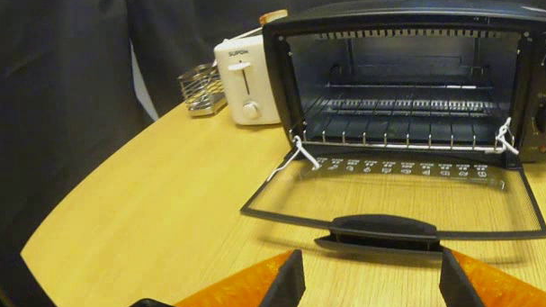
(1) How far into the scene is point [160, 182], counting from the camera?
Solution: Around 437 mm
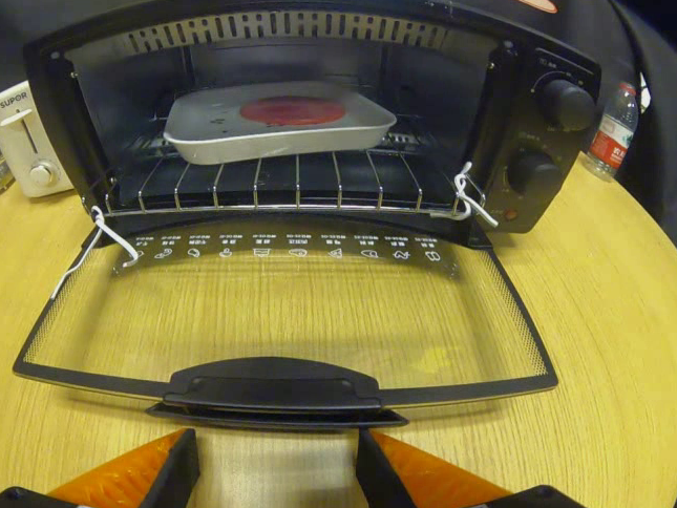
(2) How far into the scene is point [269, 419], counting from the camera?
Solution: Around 116 mm
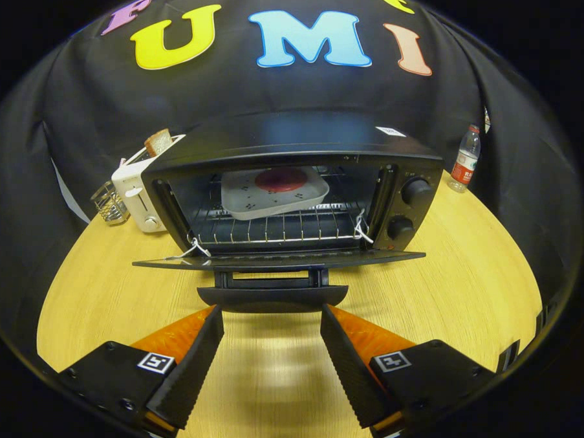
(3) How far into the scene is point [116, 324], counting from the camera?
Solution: Around 204 mm
